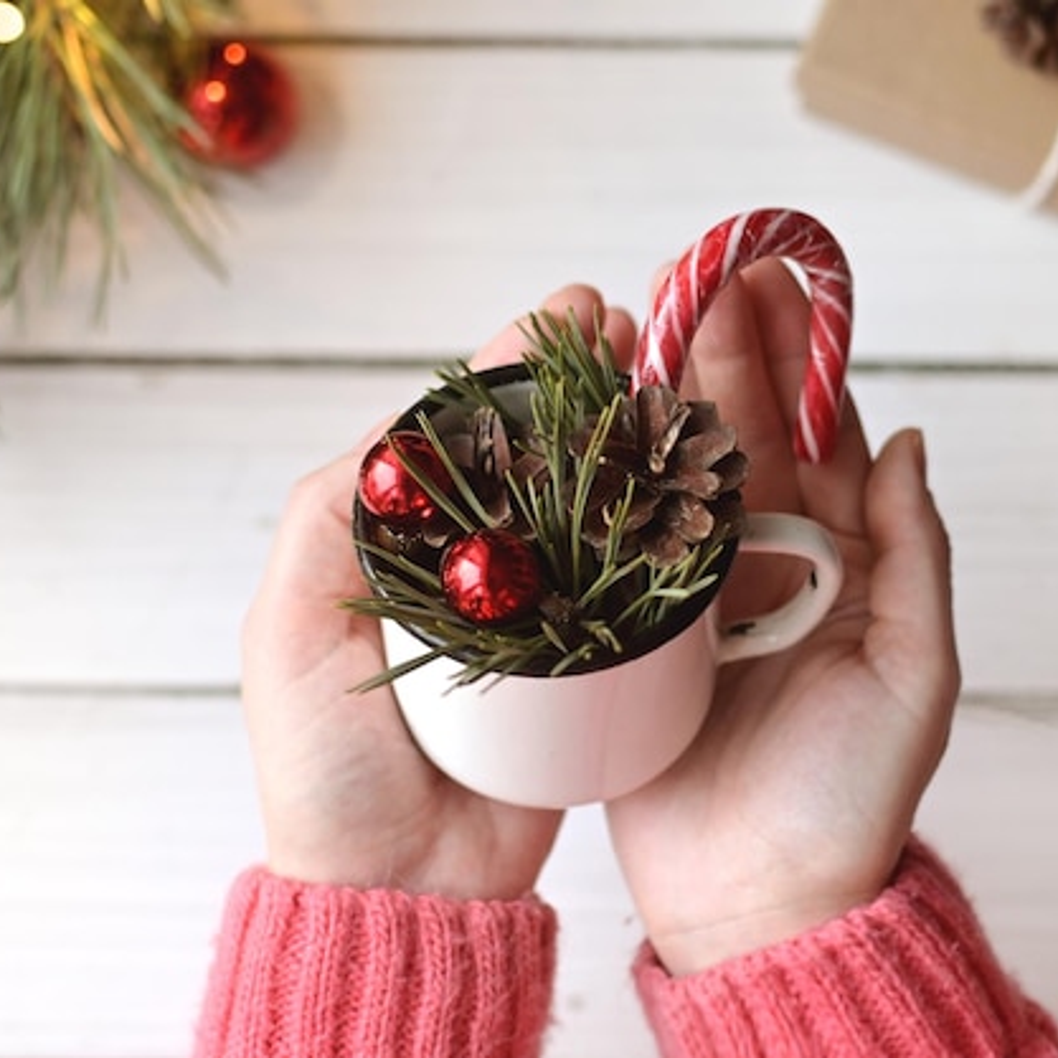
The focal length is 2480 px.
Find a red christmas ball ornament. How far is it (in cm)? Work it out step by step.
Position in the image: (239, 107)
Edges: (237, 168), (242, 41)
Apparent size = sqrt((242 - 237)**2 + (168 - 41)**2) = 127 px
Physical size ~ 3.6 cm
Distance from the camera = focal length * physical size / apparent size = 2480 * 3.6 / 127 = 70.3 cm
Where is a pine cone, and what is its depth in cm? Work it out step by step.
Position in the image: (663, 475)
Edges: (633, 554), (693, 402)
Apparent size = sqrt((693 - 633)**2 + (554 - 402)**2) = 163 px
Physical size ~ 3.3 cm
Distance from the camera = focal length * physical size / apparent size = 2480 * 3.3 / 163 = 50.2 cm
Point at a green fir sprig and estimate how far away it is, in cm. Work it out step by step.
Position in the image: (546, 518)
Edges: (511, 671), (577, 320)
Apparent size = sqrt((577 - 511)**2 + (671 - 320)**2) = 357 px
Physical size ~ 7.3 cm
Distance from the camera = focal length * physical size / apparent size = 2480 * 7.3 / 357 = 50.7 cm
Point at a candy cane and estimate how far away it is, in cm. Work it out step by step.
Position in the image: (714, 277)
Edges: (678, 262), (846, 364)
Apparent size = sqrt((846 - 678)**2 + (364 - 262)**2) = 197 px
Physical size ~ 4.3 cm
Distance from the camera = focal length * physical size / apparent size = 2480 * 4.3 / 197 = 54.1 cm
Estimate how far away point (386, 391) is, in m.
0.711
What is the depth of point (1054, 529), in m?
0.702
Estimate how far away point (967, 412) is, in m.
0.708
